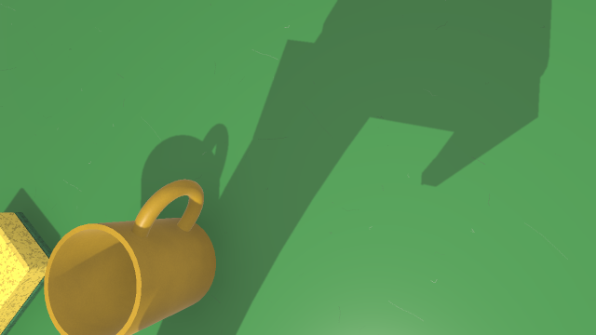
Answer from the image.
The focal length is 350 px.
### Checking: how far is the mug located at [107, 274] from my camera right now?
243 mm

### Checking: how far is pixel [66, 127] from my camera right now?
311 mm

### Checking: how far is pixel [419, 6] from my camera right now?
233 mm

